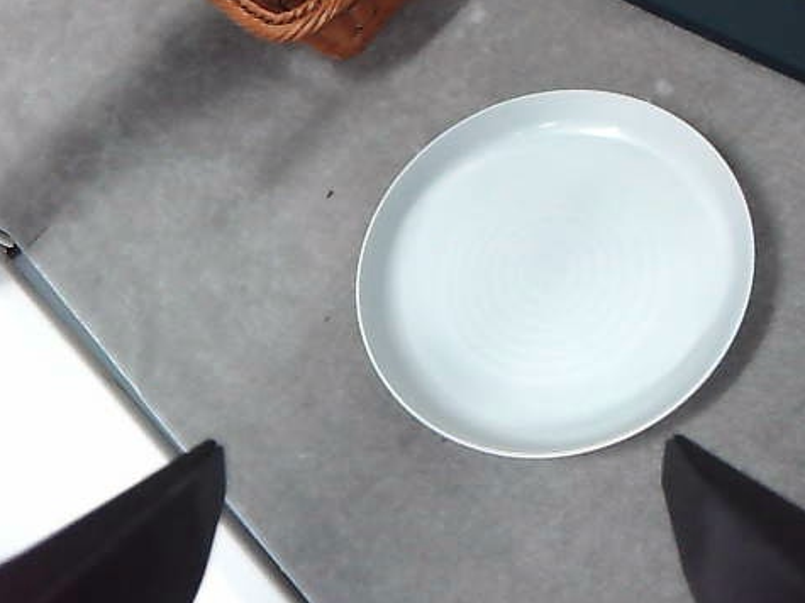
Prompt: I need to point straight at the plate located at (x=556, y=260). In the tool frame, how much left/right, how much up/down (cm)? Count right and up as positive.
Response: (5.4, -5.2)

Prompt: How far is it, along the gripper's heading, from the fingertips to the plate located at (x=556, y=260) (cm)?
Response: 24.1

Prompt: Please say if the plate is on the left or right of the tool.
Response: right

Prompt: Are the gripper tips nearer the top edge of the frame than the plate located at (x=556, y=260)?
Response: no

